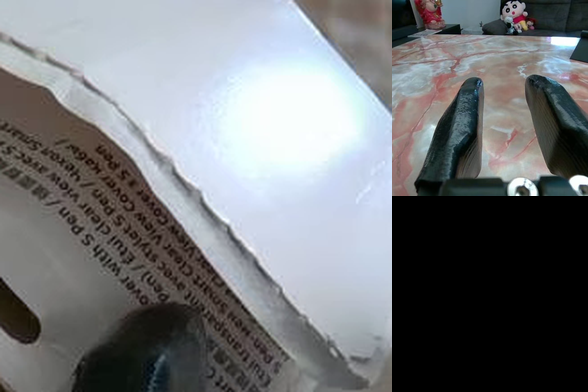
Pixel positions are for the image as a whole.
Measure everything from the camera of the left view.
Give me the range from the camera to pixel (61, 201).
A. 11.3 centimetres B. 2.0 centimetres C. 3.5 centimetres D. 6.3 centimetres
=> A
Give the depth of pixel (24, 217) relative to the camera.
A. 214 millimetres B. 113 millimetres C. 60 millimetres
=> B
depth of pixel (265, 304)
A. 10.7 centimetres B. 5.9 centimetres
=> A
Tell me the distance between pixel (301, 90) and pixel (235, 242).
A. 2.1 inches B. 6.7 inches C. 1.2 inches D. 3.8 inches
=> A
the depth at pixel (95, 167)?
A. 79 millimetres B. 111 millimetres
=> B
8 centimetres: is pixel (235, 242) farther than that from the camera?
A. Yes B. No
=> A
